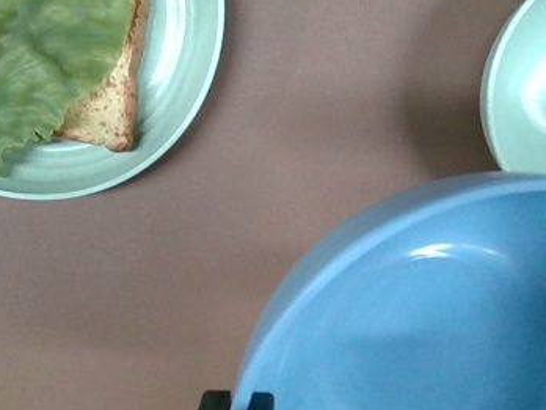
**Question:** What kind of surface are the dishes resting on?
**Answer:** A plain brownish tabletop

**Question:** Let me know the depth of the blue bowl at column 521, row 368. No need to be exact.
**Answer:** 190 millimeters.

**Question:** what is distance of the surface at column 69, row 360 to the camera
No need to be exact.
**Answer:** 376 millimeters, roughly.

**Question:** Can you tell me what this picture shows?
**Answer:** A close view from above shows a plate with bread and lettuce, a large blue bowl, and part of a pale green dish, with dark gripper tips at the bottom edge.

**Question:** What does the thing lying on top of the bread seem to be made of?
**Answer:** Leafy green lettuce, or an imitation

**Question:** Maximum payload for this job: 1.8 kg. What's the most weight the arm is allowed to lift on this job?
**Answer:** 1.8 kg

